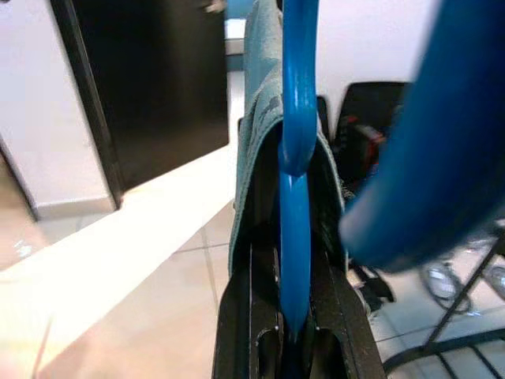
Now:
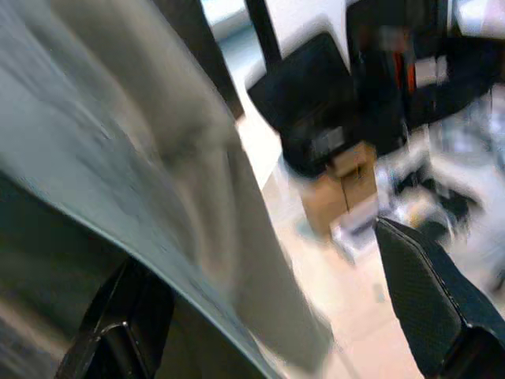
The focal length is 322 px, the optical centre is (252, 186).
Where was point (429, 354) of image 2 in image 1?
on the gripper
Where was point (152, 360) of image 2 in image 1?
on the gripper
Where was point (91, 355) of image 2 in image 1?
on the gripper
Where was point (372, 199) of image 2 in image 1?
hidden
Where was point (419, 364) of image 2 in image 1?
on the gripper
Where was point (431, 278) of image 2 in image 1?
on the gripper
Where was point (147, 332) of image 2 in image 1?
on the gripper
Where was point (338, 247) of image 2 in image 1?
hidden
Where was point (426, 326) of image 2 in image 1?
on the gripper
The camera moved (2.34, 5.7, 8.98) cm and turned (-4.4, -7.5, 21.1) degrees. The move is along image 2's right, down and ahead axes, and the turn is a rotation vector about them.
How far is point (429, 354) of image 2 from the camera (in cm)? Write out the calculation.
In image 1: it moves with the camera, so can't triangulate
Depth by eye ≈ 7.7 cm
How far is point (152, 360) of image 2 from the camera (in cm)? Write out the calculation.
In image 1: it moves with the camera, so can't triangulate
Depth by eye ≈ 7.7 cm
